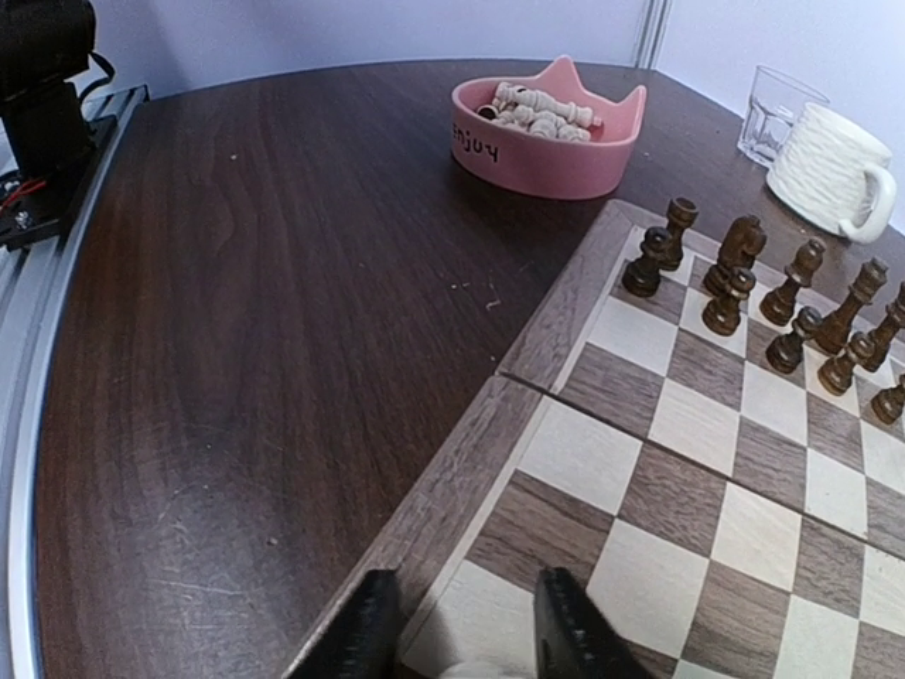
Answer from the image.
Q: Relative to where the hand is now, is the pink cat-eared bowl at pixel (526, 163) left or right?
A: The answer is right.
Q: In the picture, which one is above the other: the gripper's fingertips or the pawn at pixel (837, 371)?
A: In the picture, the pawn at pixel (837, 371) is above the gripper's fingertips.
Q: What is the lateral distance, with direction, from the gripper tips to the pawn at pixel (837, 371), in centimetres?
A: It comes to 15.2 cm to the right.
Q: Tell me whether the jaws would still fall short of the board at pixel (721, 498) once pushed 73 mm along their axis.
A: No
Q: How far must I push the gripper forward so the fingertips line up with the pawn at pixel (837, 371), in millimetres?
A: Approx. 72 mm.
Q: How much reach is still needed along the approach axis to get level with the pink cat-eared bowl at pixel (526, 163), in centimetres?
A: Around 21.9 cm to go.
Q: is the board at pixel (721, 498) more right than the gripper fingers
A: Yes
